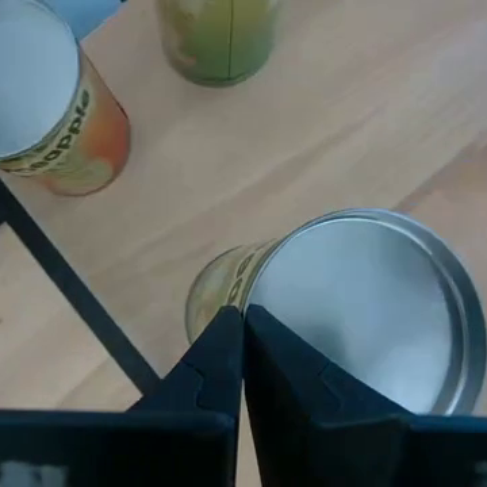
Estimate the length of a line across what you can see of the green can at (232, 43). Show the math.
Actual size ≈ 5.9 cm
Opposite edges: (163, 43), (272, 43)
Size in the image = 272 - 163 = 109 px
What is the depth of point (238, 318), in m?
0.096
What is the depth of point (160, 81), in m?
0.260
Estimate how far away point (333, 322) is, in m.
0.124
